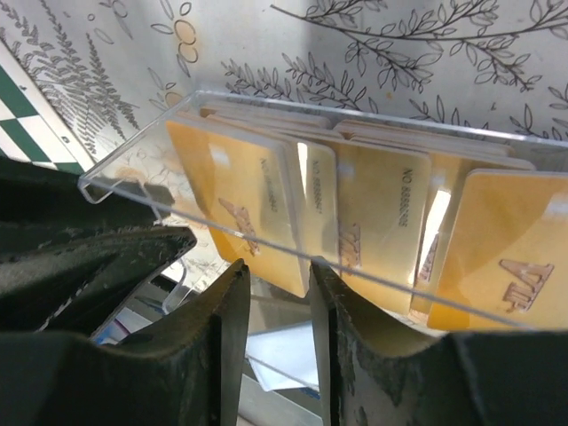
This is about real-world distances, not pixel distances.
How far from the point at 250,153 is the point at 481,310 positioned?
0.10 metres

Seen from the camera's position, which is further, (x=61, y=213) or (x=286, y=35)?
(x=61, y=213)

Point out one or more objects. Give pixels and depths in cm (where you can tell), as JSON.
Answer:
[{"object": "clear card holder", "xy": [114, 188]}, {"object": "credit cards", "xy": [382, 214], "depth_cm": 13.2}]

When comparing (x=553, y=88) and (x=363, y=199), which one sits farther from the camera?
(x=363, y=199)

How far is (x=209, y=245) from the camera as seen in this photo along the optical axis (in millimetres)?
257

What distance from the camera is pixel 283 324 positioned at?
0.762 feet

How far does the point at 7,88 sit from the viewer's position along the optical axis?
238 millimetres

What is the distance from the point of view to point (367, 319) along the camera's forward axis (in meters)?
0.09

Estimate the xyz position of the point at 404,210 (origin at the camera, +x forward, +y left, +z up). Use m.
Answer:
(0.127, -0.040, 0.001)

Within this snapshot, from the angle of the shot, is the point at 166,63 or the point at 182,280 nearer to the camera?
the point at 166,63

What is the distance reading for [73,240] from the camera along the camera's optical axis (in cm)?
13.3

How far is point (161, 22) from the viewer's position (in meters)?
0.14

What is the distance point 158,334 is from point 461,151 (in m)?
0.09

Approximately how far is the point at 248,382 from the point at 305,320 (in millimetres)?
288

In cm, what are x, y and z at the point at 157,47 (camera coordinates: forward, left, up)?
(15.5, 5.1, 6.7)

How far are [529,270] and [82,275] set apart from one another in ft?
0.52

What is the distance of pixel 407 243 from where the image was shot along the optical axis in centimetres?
13.6

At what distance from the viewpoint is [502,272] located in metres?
0.13
